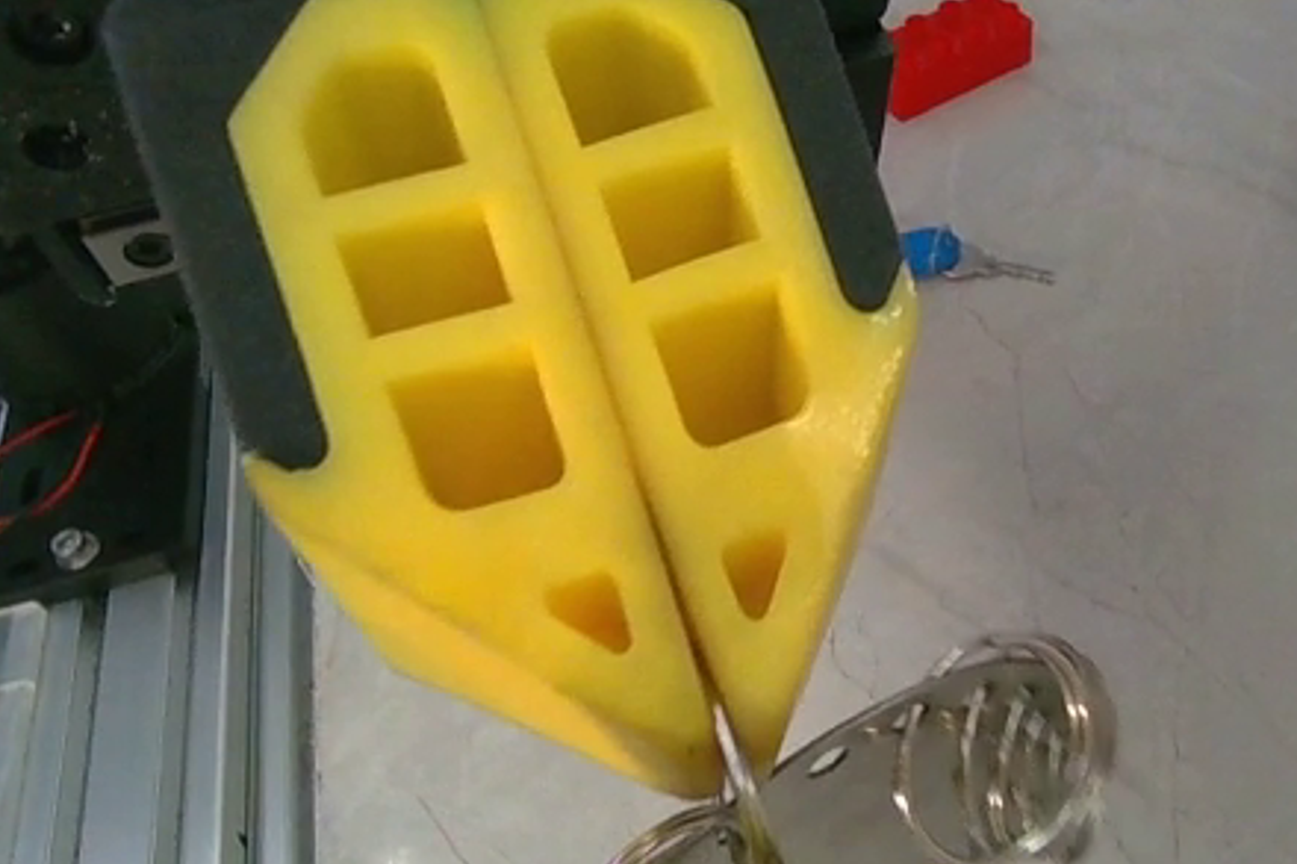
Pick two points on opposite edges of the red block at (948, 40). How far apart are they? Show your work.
Physical span: about 3.4 cm
Opposite edges: (934, 9), (971, 89)
Span in pixels = sqrt((971 - 934)^2 + (89 - 9)^2) = 88 px
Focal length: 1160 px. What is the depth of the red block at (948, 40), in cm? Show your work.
Depth = focal length * physical span / span in pixels = 1160 * 3.4 / 88 = 44.8 cm
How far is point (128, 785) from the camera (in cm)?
32.6
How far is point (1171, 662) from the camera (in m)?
0.308
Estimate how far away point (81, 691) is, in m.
0.348
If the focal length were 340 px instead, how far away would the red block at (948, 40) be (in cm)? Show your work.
Depth = focal length * physical span / span in pixels = 340 * 3.4 / 88 = 13.1 cm
